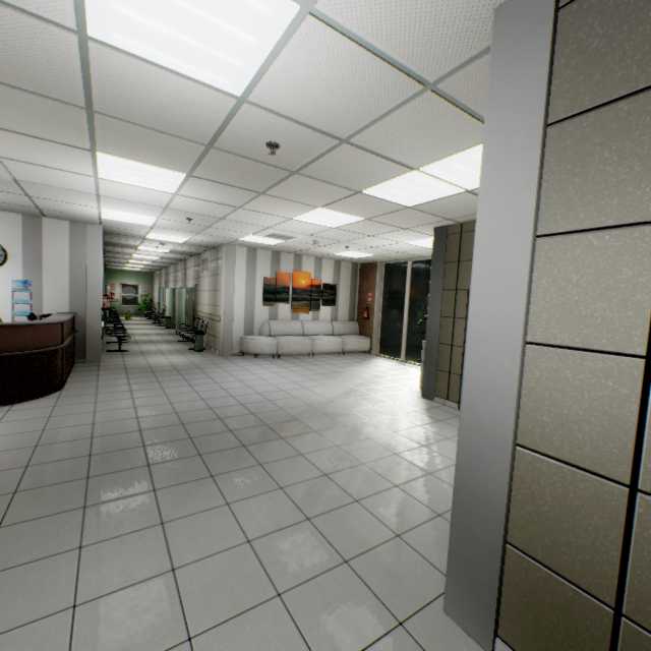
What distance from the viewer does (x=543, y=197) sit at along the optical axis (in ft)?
4.91

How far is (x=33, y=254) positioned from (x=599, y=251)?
9623 mm

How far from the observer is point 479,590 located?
5.61ft

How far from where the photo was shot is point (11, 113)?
9.61 ft

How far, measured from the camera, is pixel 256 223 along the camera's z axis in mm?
6641

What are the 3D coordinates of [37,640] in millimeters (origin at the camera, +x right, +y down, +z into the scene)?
(-1432, 1563, 1616)

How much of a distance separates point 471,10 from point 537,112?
707 millimetres

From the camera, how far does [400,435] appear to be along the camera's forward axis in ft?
14.5

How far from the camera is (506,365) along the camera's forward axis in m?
1.60

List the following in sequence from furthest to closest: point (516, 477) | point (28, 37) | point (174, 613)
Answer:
point (28, 37), point (174, 613), point (516, 477)

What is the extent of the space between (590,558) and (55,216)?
9.53m

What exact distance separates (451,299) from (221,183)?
4.24 m

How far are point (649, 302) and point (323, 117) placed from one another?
8.37 ft

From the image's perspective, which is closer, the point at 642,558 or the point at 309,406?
the point at 642,558

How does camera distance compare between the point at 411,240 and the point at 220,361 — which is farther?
the point at 220,361

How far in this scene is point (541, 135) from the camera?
4.86ft

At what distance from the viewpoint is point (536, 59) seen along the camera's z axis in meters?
1.50

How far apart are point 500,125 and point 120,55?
7.90ft

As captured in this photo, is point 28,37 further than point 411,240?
No

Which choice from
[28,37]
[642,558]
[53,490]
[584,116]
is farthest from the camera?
[53,490]

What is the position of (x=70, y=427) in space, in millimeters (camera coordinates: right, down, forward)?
(-3220, 1292, 4113)

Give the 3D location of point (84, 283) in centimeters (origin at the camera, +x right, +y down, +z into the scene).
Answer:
(-570, -100, 771)

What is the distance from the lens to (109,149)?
3.55m
